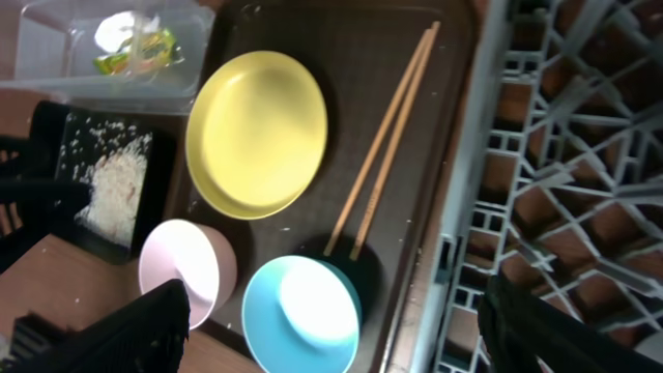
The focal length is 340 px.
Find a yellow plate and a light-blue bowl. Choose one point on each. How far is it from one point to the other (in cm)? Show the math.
Yellow plate: at (256, 130), depth ≈ 38.5 cm
Light-blue bowl: at (286, 352), depth ≈ 33.2 cm
Offset in the image plane ≈ 23.3 cm
Depth offset = 38.5 − 33.2 = 5.3 cm
Distance = √(offset in the image plane² + depth offset²) = √(23.3² + 5.3²) = 23.9 cm
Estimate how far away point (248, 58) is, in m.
0.378
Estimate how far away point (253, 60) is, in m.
0.379
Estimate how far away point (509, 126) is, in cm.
28.1
